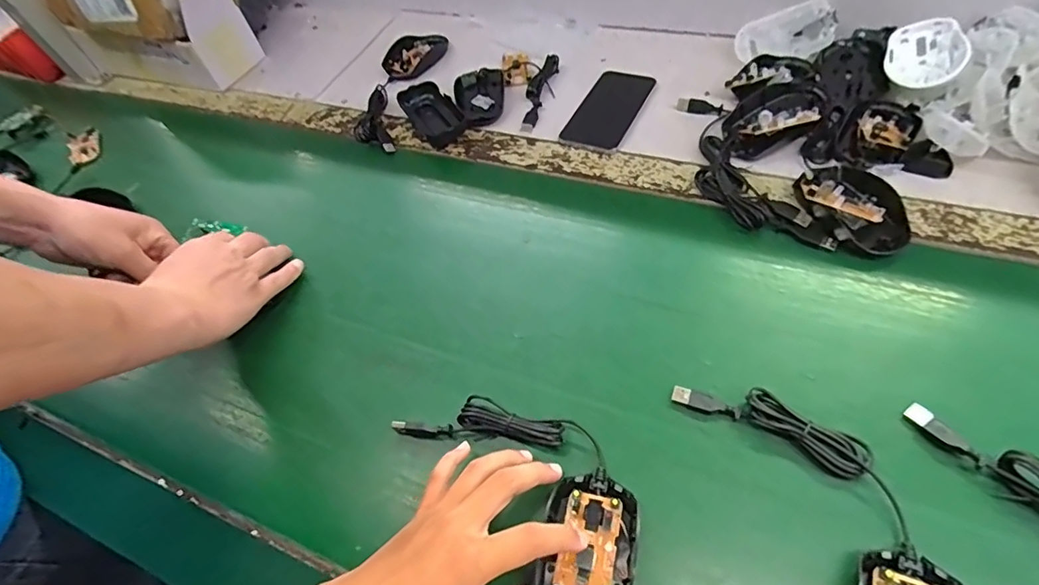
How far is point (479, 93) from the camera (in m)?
0.610
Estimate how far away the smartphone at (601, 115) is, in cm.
57.9
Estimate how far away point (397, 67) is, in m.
0.642
